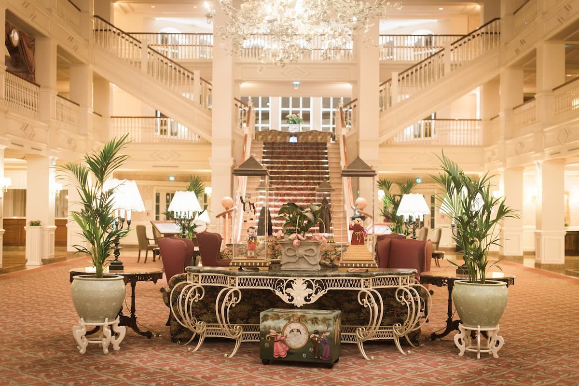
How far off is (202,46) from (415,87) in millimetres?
7223

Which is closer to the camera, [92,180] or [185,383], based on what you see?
[185,383]

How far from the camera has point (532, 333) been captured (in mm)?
6172

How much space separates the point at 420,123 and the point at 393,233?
717cm

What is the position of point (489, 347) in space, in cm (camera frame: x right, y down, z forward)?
(173, 133, 517)

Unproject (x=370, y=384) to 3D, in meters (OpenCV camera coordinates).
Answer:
(0.58, 1.38, 4.29)

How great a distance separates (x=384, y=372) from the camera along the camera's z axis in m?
4.63

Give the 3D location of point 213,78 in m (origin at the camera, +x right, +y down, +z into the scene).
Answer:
(-1.77, -2.68, 13.99)

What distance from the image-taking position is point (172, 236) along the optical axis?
42.2 feet

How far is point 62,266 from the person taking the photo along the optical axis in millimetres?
12586

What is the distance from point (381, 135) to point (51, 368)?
11.5m

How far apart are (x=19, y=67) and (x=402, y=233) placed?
9140 millimetres

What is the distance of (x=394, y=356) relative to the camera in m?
5.17

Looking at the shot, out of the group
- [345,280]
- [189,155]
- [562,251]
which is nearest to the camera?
[345,280]

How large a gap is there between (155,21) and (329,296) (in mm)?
17969

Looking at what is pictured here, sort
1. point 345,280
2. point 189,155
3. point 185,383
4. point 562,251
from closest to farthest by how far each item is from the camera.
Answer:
point 185,383 → point 345,280 → point 562,251 → point 189,155

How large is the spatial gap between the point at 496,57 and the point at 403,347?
1197 centimetres

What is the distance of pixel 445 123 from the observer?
17.2 meters

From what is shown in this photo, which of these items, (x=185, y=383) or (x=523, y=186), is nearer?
(x=185, y=383)

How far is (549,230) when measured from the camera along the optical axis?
13.1 metres

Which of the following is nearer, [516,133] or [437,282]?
[437,282]

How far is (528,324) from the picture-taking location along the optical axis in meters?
6.65

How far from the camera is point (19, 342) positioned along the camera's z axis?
5492 mm
